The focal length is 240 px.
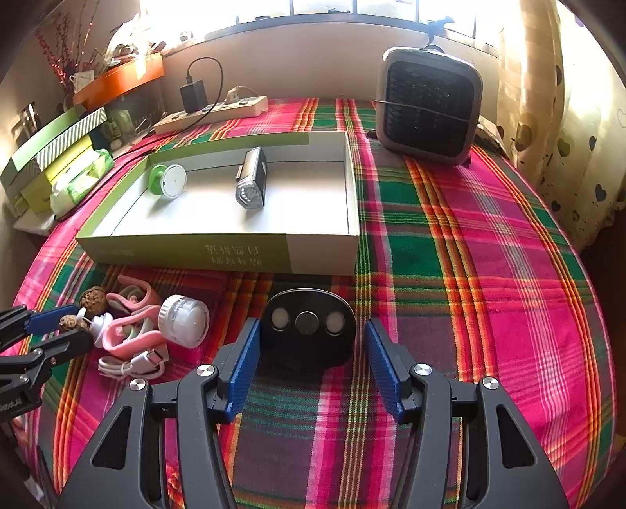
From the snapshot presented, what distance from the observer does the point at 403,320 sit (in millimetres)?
127

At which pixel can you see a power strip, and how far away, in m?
[211,111], 0.363 m

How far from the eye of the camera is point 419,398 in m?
0.066

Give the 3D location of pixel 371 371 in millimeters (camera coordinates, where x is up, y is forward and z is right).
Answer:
(-55, 111, 30)

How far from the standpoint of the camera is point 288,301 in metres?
0.113

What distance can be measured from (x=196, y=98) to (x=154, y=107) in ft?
0.785

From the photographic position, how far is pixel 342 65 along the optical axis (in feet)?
1.295

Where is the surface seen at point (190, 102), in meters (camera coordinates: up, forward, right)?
(0.325, 0.364, -0.246)

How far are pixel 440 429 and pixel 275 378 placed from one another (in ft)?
0.275

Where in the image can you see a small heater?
[428, 105]

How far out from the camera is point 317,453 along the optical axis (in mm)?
86

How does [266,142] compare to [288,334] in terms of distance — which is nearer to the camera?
[288,334]

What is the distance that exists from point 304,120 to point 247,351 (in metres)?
0.363

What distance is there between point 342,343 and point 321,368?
0.67 inches

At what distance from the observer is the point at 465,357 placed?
109 millimetres

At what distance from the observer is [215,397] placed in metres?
0.066

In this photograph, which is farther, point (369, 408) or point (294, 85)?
point (294, 85)

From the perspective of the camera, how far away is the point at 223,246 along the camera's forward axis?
129 mm

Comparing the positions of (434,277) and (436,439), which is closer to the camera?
(436,439)
